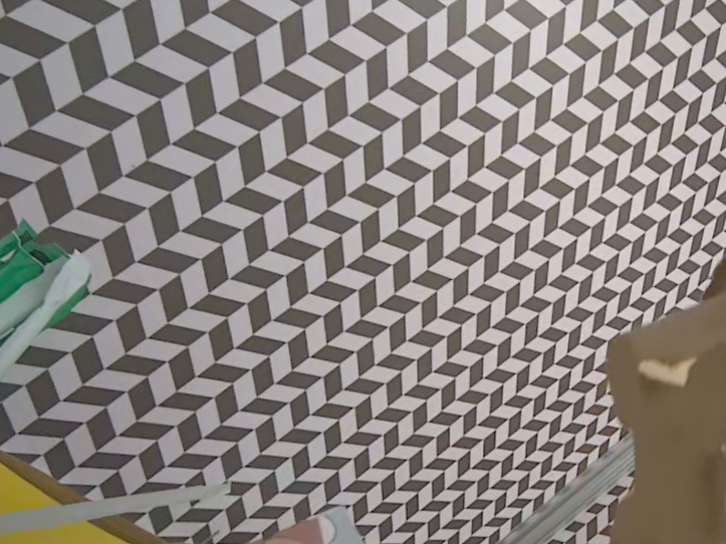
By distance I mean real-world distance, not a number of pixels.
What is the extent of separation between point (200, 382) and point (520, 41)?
411mm

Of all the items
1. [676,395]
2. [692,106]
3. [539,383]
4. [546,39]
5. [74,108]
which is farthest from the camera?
[539,383]

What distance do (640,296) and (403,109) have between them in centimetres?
37.2

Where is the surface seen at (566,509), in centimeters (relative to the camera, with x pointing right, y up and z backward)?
(27.3, -31.6, -92.8)

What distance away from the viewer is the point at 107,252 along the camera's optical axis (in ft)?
2.121

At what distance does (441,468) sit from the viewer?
0.840 metres

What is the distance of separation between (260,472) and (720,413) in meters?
0.683

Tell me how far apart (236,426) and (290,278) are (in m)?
0.151

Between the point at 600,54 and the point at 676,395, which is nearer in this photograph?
the point at 676,395

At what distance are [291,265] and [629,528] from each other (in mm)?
552

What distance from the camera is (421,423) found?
31.60 inches

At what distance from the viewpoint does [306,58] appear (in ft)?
2.069

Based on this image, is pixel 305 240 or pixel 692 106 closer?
pixel 305 240

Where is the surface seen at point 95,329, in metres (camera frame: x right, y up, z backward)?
(-0.193, -0.053, -0.666)

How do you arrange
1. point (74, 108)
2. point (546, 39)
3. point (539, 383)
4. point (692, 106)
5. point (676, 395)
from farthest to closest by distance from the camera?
point (539, 383)
point (692, 106)
point (546, 39)
point (74, 108)
point (676, 395)

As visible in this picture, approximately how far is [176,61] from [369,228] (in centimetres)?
17.6

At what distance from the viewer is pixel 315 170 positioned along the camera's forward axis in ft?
2.181

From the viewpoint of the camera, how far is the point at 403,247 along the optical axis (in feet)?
2.341

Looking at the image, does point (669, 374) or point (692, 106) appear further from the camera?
point (692, 106)

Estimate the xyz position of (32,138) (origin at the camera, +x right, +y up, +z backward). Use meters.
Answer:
(-0.196, 0.070, -0.609)

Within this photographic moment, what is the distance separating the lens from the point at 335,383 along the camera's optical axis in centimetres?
75.0

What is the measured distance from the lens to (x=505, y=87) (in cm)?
67.7

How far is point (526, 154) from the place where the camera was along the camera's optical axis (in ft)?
2.324
